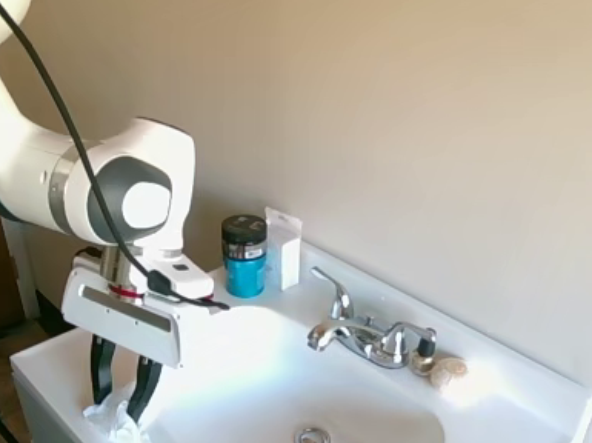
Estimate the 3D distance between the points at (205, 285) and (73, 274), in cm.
17.8
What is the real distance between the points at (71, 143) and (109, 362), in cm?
27.7
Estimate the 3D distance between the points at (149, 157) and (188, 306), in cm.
15.9
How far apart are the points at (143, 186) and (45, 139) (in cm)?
10.8
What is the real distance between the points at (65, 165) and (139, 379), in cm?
26.1
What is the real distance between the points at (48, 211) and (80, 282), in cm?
16.5
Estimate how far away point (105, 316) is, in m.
0.708
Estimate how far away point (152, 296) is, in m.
0.655
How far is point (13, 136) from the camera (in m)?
0.578
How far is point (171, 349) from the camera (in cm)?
66.3
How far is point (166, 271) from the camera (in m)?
0.645
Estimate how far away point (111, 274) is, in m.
0.660
